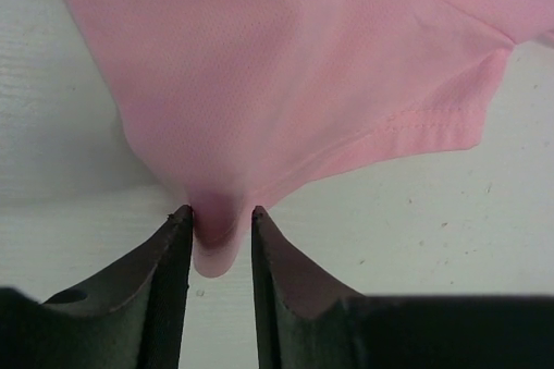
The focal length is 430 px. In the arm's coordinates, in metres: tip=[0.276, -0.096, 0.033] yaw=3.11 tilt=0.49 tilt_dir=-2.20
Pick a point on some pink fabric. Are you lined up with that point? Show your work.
Pink fabric: at (281, 45)
Where the gripper would land: (204, 206)
Offset right in the picture ~ 0.026 m
Offset up in the picture ~ 0.062 m
Picture right, in the arm's axes = (cos(yaw), sin(yaw)) = (cos(3.11), sin(3.11)) = (-1.000, 0.032)
Picture up, in the arm's axes = (-sin(yaw), cos(yaw)) = (-0.032, -1.000)
Move = offset right * picture right + offset up * picture up = 0.026 * (-1.000, 0.032) + 0.062 * (-0.032, -1.000) = (-0.028, -0.061) m
New position = tip + move = (0.276, -0.096) + (-0.028, -0.061) = (0.248, -0.157) m
Length of the move = sqrt((-0.028)**2 + (-0.061)**2) = 0.067 m
Lined up (within 0.02 m)? 0.067 >= 0.02, so no
